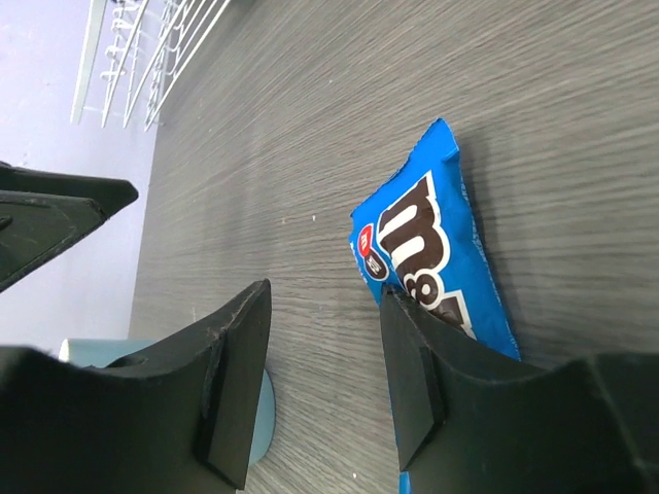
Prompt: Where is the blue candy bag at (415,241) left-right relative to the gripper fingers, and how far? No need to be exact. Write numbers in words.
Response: three centimetres to the right

